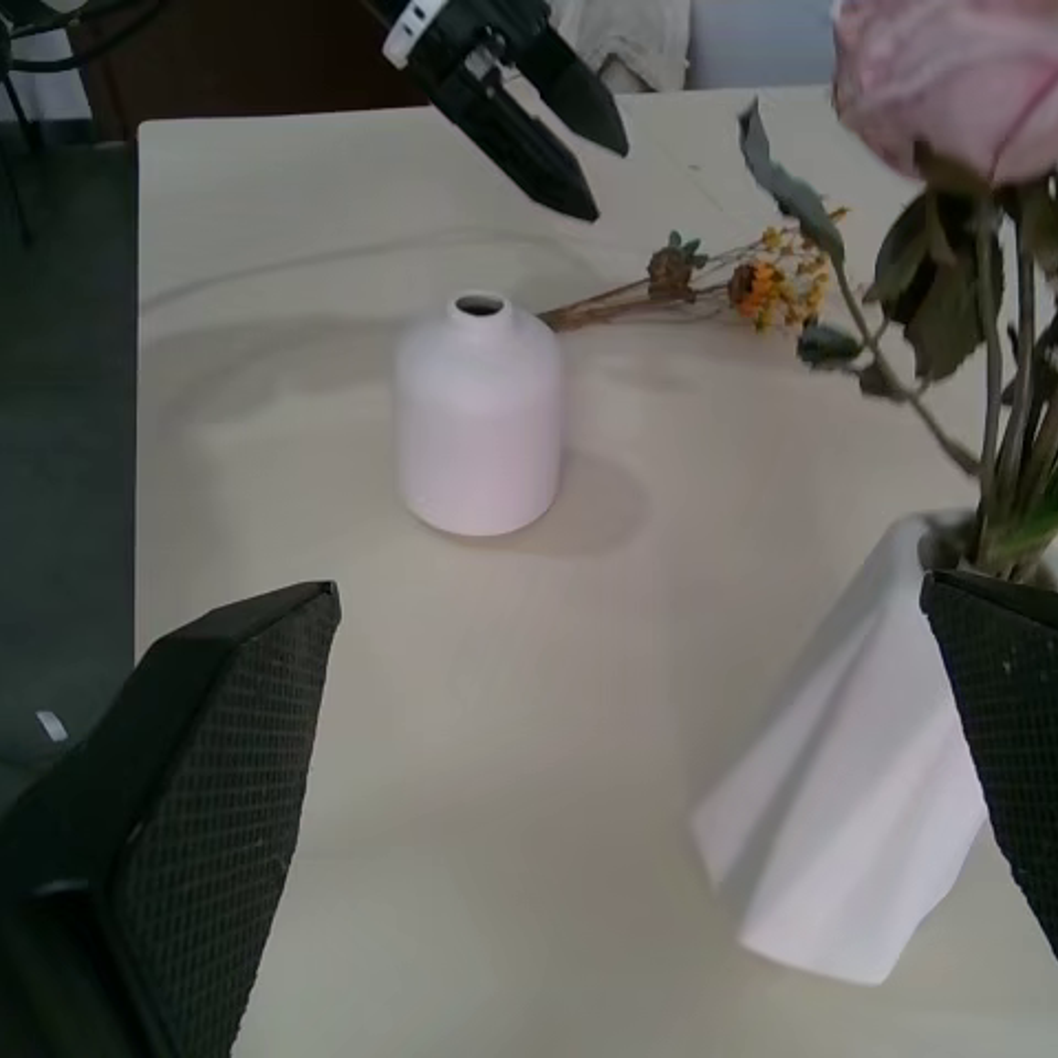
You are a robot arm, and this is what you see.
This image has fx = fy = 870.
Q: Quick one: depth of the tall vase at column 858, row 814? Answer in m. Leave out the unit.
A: 0.230
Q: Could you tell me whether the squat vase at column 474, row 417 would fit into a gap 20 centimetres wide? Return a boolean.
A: True
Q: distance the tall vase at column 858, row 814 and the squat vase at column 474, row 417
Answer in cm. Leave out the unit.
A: 20.4
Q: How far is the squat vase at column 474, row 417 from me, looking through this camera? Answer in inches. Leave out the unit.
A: 13.7
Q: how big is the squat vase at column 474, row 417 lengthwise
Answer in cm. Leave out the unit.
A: 10.4
